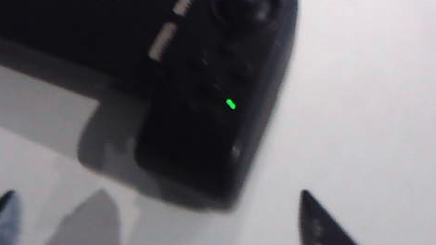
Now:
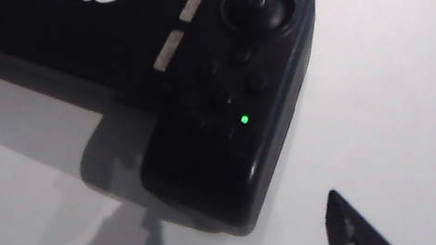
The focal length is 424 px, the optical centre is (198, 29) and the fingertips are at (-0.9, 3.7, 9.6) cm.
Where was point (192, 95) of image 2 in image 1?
[183, 81]
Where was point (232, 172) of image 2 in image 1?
[217, 151]
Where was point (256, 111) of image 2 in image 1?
[240, 97]
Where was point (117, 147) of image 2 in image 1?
[112, 130]
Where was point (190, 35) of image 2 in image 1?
[182, 27]
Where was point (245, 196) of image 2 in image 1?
[229, 174]
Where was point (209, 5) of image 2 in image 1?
out of view
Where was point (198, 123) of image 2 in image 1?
[188, 107]
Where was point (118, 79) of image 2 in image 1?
[115, 66]
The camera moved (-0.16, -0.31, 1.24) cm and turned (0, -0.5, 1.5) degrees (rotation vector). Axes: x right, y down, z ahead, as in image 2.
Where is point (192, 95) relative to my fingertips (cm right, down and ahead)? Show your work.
In image 1: (183, 81)
Lens distortion: small
Without the rotation = (183, 81) rotated by (0, 0.5, -1.5) degrees = (188, 81)
Shift in y = 81 - 95 = -14 px
Pixels from centre = 81 - 29 = 52 px
Depth = (focal length * move down - pixels from centre * move ahead) / shift = (424 * (-0.31) - 52 * 1.24) / (-14) = (-131.44 - 64.48) / (-14) = -195.92 / (-14) = 14.0 cm
Right of the camera = (x - centre x) * depth / focal length = (192 - 198) * 14.0 / 424 = -0.2 cm
Down from the camera = (y - centre y) * depth / focal length = (95 - 29) * 14.0 / 424 = 2.2 cm
From the fingertips = (right, down, depth) - fingertips = (-0.2, 2.2, 14.0) - (-0.9, 3.7, 9.6) = (0.7, -1.5, 4.4) cm
Is that point where the fingertips would close? no
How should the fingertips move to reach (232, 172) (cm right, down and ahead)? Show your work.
In image 1: (217, 151)
Lens distortion: small
Without the rotation = (217, 151) rotated by (0, 0.5, -1.5) degrees = (224, 150)
Shift in y = 150 - 172 = -22 px
Pixels from centre = 150 - 29 = 121 px
Depth = (focal length * move down - pixels from centre * move ahead) / shift = (424 * (-0.31) - 121 * 1.24) / (-22) = (-131.44 - 150.04) / (-22) = -281.48 / (-22) = 12.8 cm
Right of the camera = (x - centre x) * depth / focal length = (232 - 198) * 12.8 / 424 = 1.0 cm
Down from the camera = (y - centre y) * depth / focal length = (172 - 29) * 12.8 / 424 = 4.3 cm
From the fingertips = (right, down, depth) - fingertips = (1.0, 4.3, 12.8) - (-0.9, 3.7, 9.6) = (1.9, 0.6, 3.2) cm
Is that point where the fingertips would close? no
